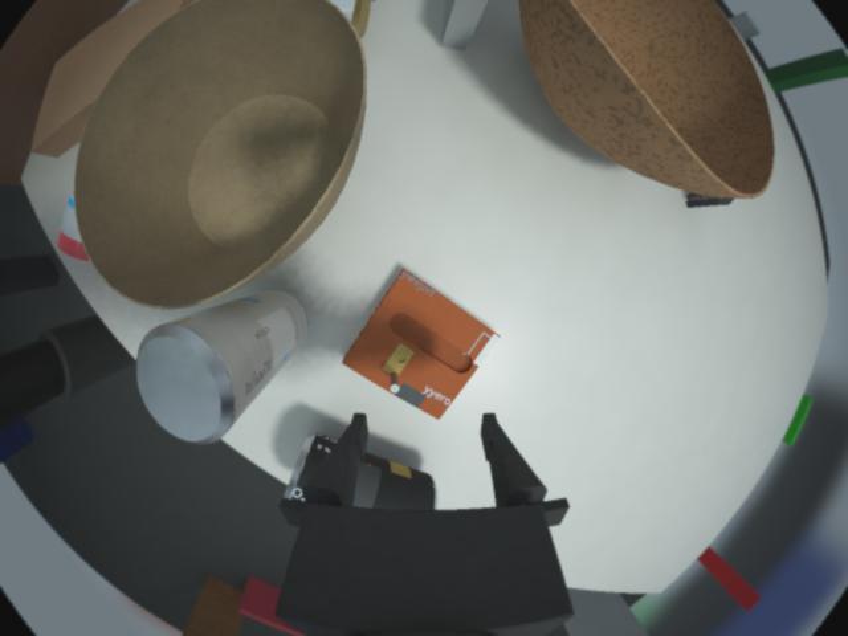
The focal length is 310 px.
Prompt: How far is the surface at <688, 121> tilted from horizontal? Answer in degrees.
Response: 60°

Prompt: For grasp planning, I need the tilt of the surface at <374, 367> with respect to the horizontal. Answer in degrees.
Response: 0°

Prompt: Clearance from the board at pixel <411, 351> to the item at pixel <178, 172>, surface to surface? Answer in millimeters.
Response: 65 mm

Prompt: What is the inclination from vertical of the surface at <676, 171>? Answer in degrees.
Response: 9°

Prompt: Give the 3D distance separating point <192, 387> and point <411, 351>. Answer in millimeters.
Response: 153 mm

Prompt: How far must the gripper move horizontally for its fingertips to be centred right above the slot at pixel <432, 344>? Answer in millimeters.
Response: 30 mm

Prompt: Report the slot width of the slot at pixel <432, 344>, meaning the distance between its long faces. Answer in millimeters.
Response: 16 mm

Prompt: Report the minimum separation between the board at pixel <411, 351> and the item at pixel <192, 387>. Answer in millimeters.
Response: 33 mm

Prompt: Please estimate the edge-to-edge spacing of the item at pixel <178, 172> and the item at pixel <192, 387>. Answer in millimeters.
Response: 3 mm

